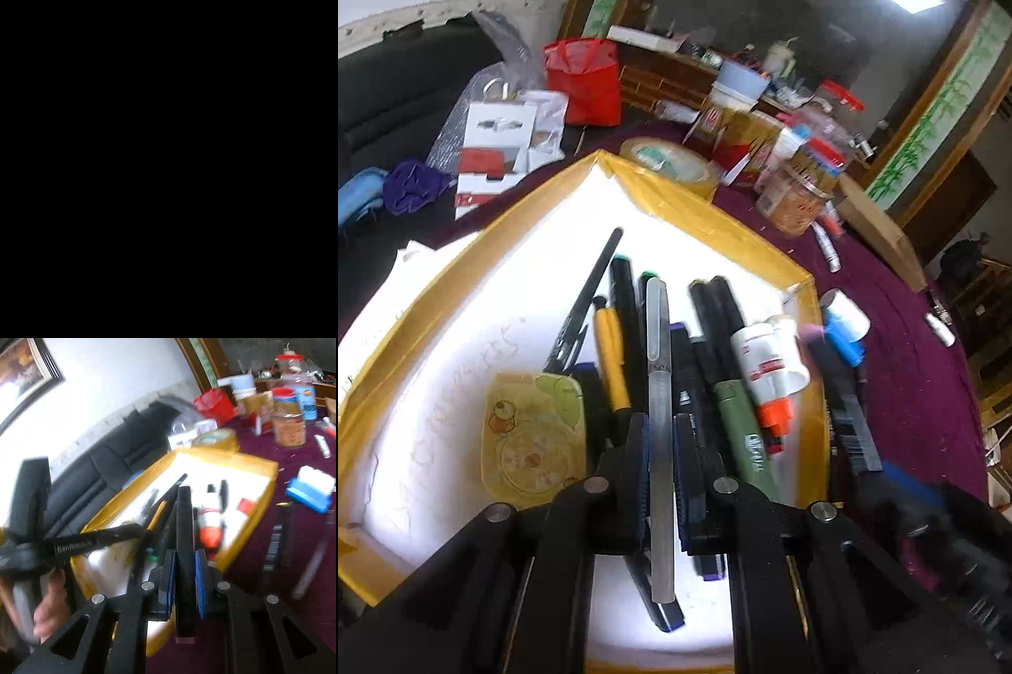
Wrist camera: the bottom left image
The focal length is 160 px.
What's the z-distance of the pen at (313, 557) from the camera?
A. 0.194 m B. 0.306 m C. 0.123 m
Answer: C. 0.123 m
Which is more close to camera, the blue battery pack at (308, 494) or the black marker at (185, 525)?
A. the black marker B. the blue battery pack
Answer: A. the black marker
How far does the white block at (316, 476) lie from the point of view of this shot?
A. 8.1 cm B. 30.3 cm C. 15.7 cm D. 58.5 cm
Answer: C. 15.7 cm
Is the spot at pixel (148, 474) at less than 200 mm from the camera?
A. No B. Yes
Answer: A. No
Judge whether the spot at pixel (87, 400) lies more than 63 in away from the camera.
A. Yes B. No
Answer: B. No
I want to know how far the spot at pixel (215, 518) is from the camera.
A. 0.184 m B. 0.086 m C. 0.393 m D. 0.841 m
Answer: A. 0.184 m
